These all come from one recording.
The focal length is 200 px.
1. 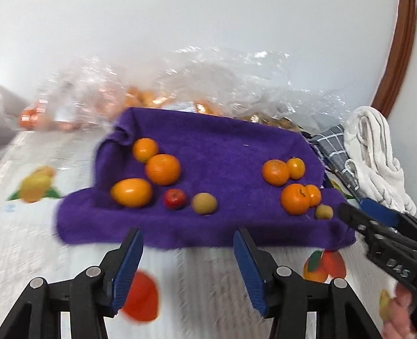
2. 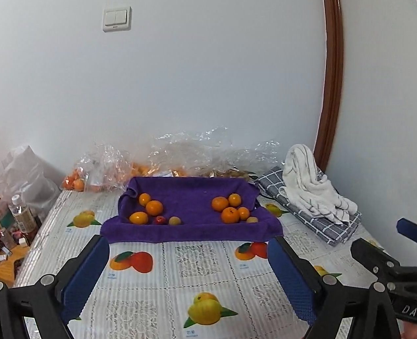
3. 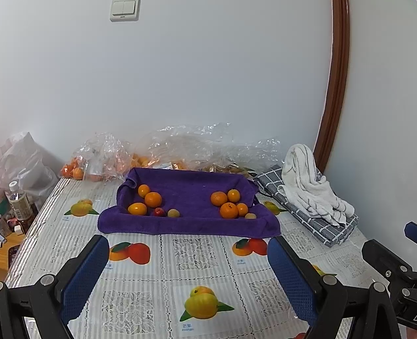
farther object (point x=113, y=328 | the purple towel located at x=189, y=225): purple towel located at x=189, y=225
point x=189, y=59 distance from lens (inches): 22.0
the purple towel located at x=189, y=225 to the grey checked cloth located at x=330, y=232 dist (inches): 13.9
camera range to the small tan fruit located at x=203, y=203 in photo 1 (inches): 8.5
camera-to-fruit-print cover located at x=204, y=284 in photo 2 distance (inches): 12.2
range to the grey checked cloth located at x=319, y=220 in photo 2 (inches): 18.2
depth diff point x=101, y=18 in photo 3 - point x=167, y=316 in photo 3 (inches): 7.7
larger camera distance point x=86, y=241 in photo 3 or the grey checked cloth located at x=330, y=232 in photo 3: grey checked cloth located at x=330, y=232 in photo 3
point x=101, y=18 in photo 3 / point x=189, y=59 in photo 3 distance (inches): 12.7
